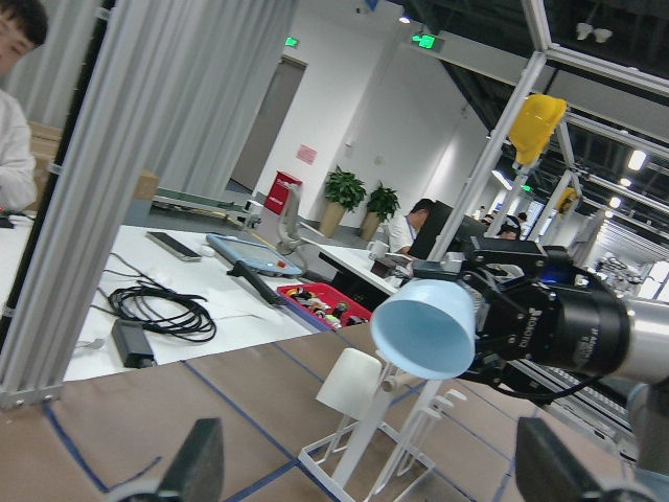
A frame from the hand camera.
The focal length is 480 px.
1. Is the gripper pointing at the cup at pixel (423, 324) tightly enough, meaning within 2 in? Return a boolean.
false
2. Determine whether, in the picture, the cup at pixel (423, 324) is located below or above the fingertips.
In the picture, the cup at pixel (423, 324) is above the fingertips.
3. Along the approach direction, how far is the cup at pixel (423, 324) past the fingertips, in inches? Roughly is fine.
Roughly 11 in ahead of the tips.
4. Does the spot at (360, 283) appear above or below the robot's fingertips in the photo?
In the photo, the spot at (360, 283) is above the robot's fingertips.
